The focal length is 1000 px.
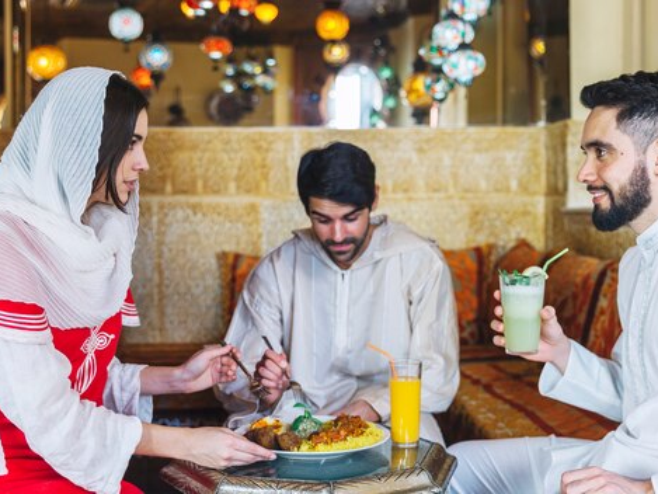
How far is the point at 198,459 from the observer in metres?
2.15

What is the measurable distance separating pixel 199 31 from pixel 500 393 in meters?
4.10

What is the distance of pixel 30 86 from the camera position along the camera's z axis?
6.53 metres

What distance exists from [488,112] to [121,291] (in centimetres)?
516

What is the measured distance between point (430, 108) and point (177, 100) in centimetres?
186

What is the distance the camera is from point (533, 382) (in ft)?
14.9

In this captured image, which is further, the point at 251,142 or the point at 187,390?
the point at 251,142

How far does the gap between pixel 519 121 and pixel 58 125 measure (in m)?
5.03

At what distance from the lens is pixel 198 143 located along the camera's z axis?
5879 millimetres

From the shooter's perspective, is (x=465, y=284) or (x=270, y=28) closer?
(x=465, y=284)

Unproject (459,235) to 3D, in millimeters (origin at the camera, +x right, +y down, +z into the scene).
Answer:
(776, -71, 5934)

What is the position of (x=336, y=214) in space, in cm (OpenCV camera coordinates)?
(2, -11, 328)

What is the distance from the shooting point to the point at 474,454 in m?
2.79

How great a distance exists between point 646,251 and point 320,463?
2.92 ft

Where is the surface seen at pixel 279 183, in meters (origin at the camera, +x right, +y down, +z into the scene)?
(-0.29, -0.37, 5.84)

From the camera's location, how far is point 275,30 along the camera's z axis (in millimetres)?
7524

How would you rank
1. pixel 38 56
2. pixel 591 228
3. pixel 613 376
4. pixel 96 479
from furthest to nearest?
pixel 38 56 > pixel 591 228 > pixel 613 376 > pixel 96 479

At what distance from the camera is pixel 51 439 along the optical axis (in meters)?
2.00

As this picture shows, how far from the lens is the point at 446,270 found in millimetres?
3470

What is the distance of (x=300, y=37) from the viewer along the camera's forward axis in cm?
752

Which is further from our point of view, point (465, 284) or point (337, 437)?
point (465, 284)

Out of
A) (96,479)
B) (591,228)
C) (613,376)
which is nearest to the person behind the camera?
(96,479)

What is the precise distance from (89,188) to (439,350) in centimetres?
153
